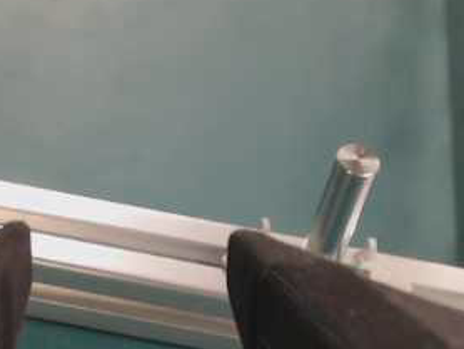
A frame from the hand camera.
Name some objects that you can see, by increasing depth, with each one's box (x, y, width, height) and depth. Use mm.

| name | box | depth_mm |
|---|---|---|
| silver metal rod | [307, 144, 74, 115] | 299 |
| metal clamp block | [340, 237, 46, 45] | 336 |

